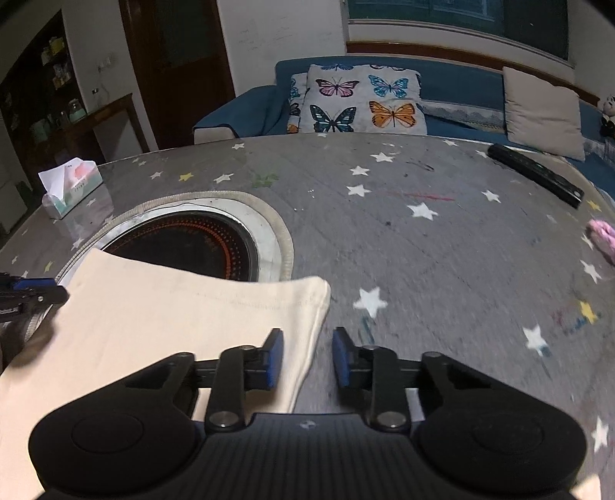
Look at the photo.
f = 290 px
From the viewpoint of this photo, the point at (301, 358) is 159 millimetres away.
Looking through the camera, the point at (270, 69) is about 1520 millimetres away.
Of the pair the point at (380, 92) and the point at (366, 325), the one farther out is the point at (380, 92).
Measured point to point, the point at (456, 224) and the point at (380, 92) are 1221 millimetres apart.
